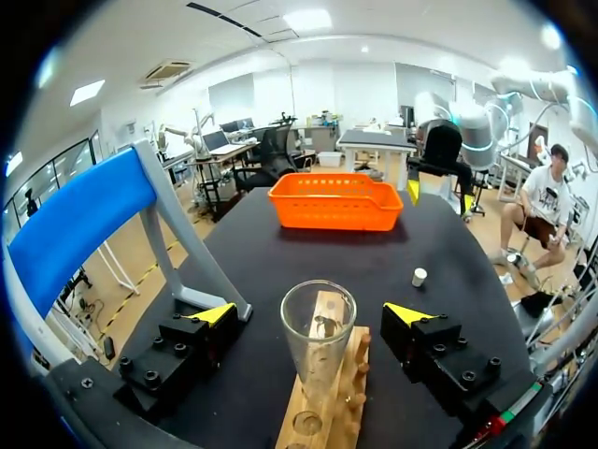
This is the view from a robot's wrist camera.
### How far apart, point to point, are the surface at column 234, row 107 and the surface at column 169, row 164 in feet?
11.5ft

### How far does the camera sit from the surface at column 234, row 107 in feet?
It's roughly 15.1ft from the lens.

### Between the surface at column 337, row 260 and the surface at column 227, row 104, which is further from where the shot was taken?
The farther one is the surface at column 227, row 104.

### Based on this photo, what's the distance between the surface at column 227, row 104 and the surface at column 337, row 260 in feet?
Roughly 20.3ft.

